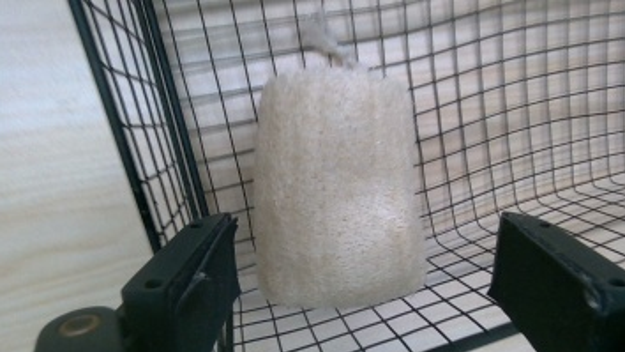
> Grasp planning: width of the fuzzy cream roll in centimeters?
Close to 5.5 cm.
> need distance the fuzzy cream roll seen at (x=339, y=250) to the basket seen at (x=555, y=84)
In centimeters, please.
Straight line: 16.8 cm.
